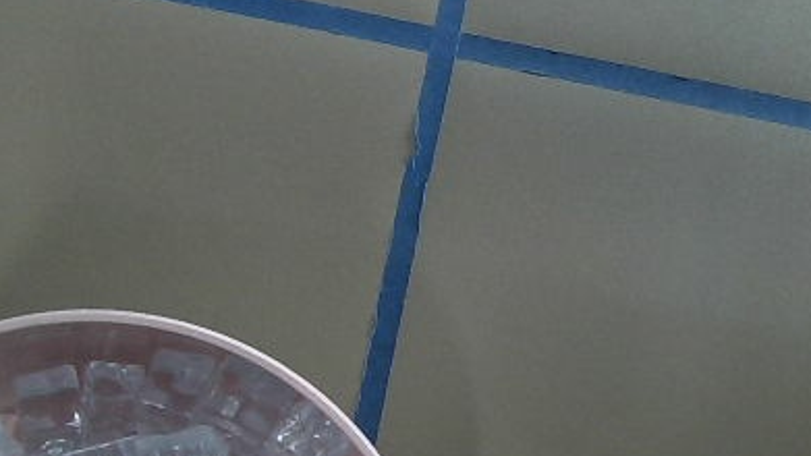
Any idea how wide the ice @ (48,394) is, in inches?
The ice @ (48,394) is approximately 0.8in in width.

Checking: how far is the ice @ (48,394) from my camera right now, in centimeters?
Relative to the camera, the ice @ (48,394) sits at a depth of 31.7cm.

